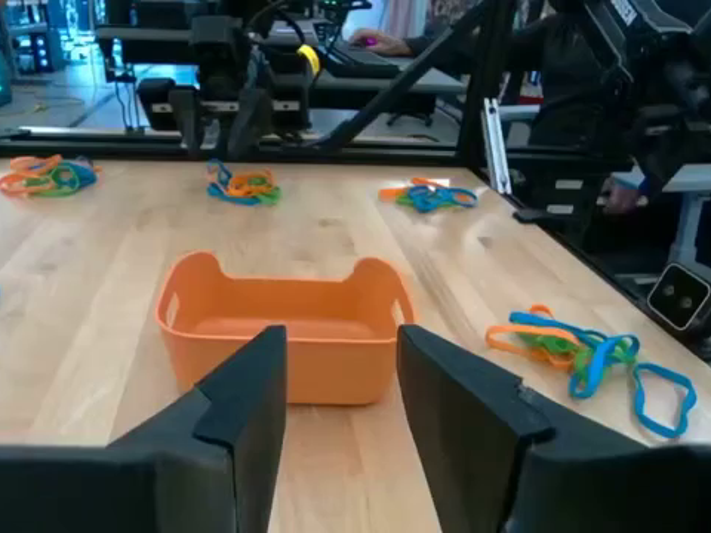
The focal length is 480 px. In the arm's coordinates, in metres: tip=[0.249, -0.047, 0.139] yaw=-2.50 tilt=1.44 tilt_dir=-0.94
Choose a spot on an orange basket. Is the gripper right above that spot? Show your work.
Orange basket: pixel (217, 308)
Spot straight below the gripper: below the picture
Error right in the picture ≈ -0.066 m
Error up in the picture ≈ 0.218 m
Picture right, in the arm's axes = (cos(yaw), sin(yaw)) = (cos(-2.50), sin(-2.50)) = (-0.801, -0.598)
Picture up, in the arm's axes = (-sin(yaw), cos(yaw)) = (0.598, -0.801)
Move = error right × picture right + error up × picture up = -0.066 × (-0.801, -0.598) + 0.218 × (0.598, -0.801) = (0.183, -0.135) m
Goal = tip + move = (0.249, -0.047) + (0.183, -0.135) = (0.432, -0.182) m
Distance to move = √(0.183² + (-0.135)²) = 0.227 m
Lined up (within 0.02 m)? 0.227 ≥ 0.02, so no
